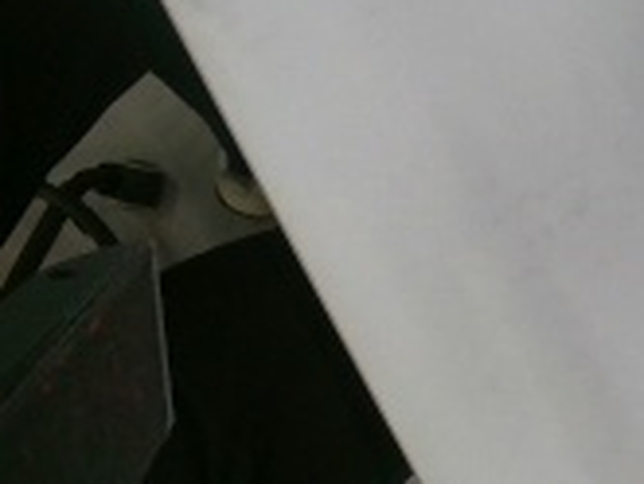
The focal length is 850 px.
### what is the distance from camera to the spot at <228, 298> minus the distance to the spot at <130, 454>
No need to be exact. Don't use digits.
thirteen inches

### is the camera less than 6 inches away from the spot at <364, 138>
no

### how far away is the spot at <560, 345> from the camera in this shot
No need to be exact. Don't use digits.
ten inches

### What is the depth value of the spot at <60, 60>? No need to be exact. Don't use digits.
seventeen inches

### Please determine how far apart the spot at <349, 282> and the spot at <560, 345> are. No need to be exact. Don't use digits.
three inches

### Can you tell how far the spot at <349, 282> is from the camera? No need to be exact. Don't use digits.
eleven inches

